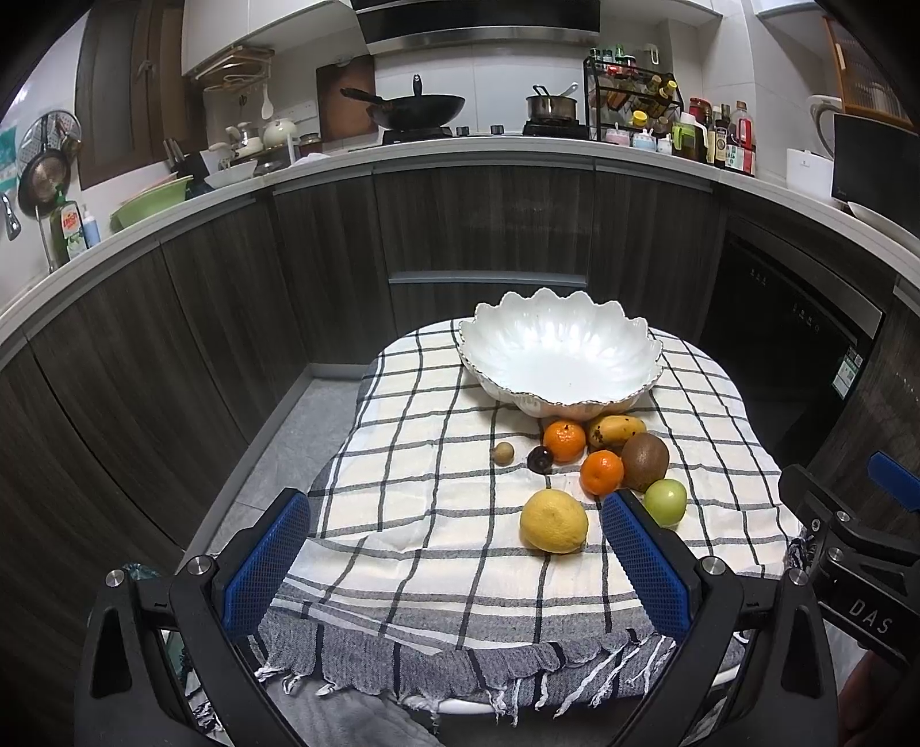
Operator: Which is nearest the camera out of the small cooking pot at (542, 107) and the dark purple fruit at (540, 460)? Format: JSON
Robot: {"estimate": "dark purple fruit"}
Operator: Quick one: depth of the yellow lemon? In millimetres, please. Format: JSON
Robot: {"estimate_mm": 274}
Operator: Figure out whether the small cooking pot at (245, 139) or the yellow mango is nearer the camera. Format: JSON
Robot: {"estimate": "yellow mango"}
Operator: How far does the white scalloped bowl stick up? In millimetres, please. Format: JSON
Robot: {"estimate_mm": 65}
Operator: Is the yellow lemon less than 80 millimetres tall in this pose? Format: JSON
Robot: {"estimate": true}
